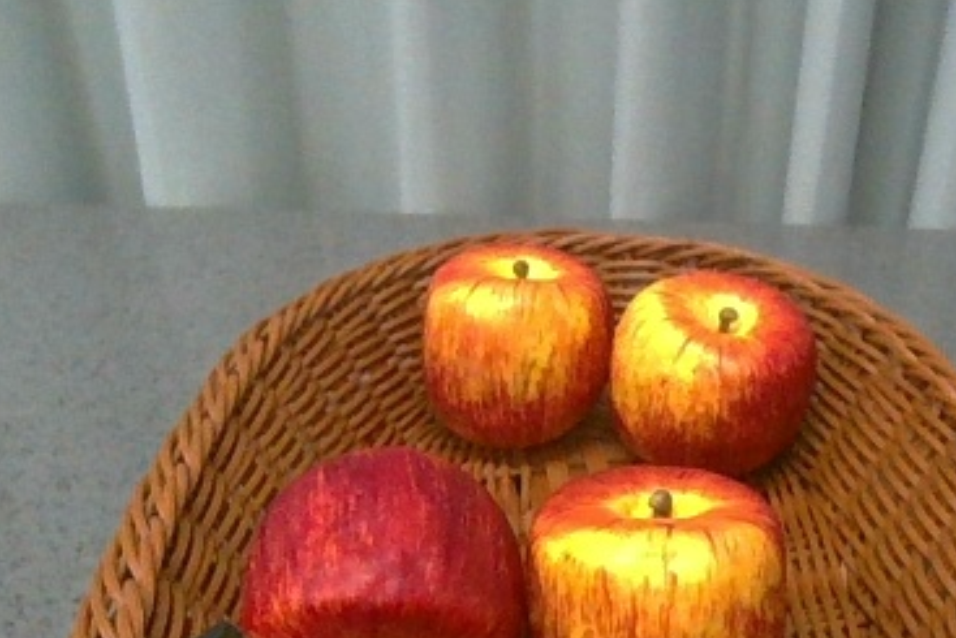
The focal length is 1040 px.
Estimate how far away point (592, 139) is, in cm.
66.3
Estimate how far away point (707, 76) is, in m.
0.642
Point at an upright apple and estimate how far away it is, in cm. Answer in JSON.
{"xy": [657, 605], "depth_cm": 23.7}
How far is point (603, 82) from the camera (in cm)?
64.2
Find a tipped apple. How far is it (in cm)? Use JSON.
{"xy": [384, 597], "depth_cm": 22.9}
